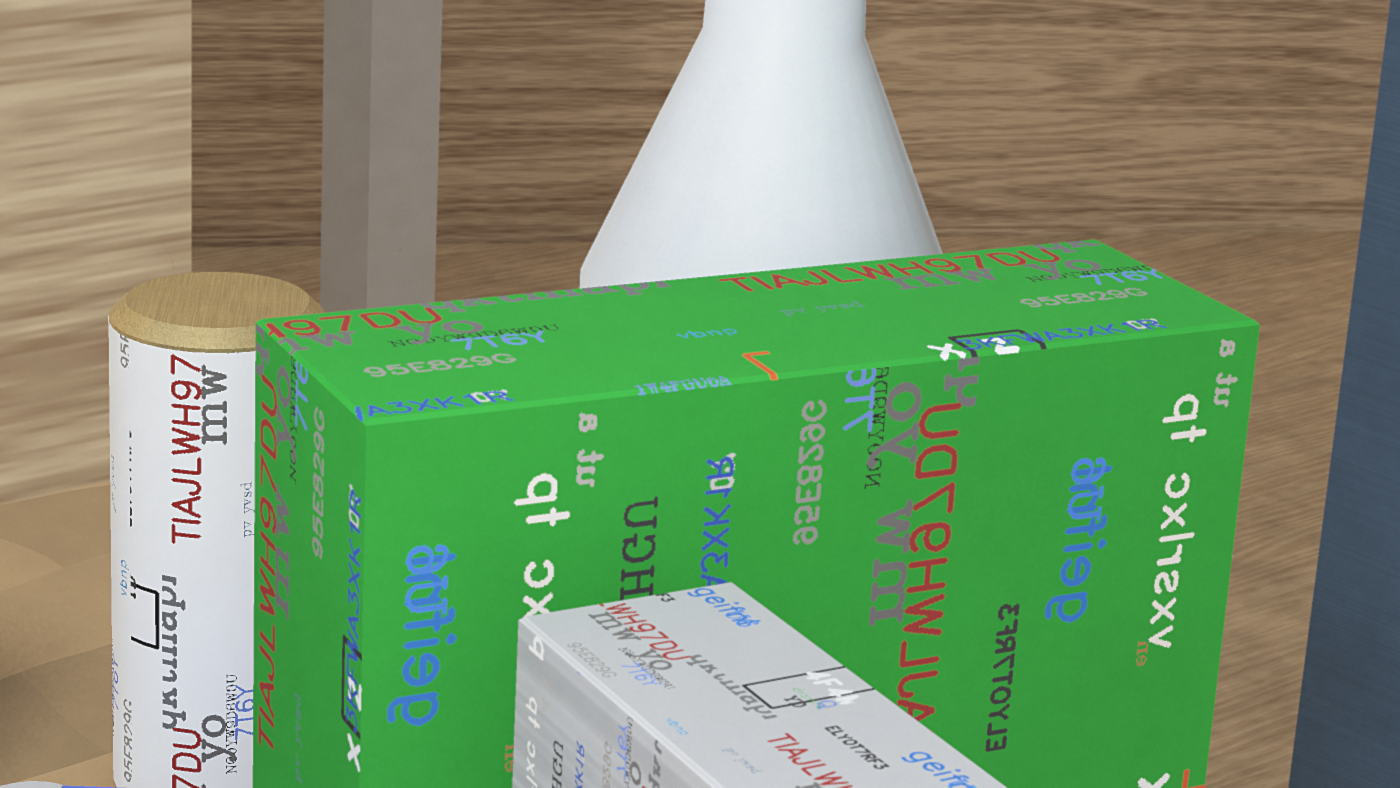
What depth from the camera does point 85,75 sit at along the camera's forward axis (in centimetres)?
111.9

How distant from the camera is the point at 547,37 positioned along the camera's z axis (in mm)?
3432

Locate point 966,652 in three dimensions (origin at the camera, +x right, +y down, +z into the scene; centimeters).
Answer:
(4.7, 4.6, 54.8)

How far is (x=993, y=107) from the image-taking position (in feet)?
11.75

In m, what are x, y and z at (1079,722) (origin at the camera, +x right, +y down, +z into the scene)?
(0.069, 0.060, 0.565)

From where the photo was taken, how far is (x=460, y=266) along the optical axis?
3.41 m

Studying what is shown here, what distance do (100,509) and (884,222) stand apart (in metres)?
0.45

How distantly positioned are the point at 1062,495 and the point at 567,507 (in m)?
0.10

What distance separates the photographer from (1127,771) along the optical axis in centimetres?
57.4

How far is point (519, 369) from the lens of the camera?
0.51m

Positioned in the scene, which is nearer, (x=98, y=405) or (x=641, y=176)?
(x=641, y=176)

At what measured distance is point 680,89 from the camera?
0.61 metres

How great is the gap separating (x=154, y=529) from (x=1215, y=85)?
299.7 centimetres

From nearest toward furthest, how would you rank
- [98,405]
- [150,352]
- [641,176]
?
1. [641,176]
2. [150,352]
3. [98,405]

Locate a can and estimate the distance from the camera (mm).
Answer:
(185, 524), 753 mm

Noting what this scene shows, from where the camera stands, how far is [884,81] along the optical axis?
3539mm

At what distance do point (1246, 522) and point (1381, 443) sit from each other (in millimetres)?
934

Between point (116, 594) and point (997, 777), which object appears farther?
point (116, 594)
